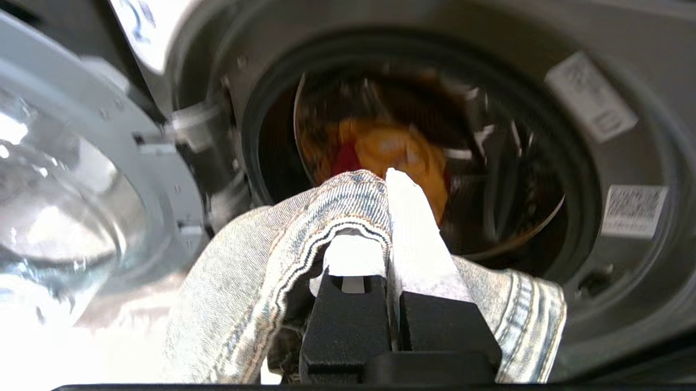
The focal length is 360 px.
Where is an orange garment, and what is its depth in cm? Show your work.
Pixel: (392, 145)
Edges: (350, 119), (448, 192)
Apparent size = √((448 − 350)² + (192 − 119)²) = 122 px
True size ≈ 27.8 cm
Depth = focal length × true size / apparent size = 360 × 27.8 / 122 = 82.0 cm
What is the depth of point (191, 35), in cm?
31.5
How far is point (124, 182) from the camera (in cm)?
42.7
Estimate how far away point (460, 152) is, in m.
0.85
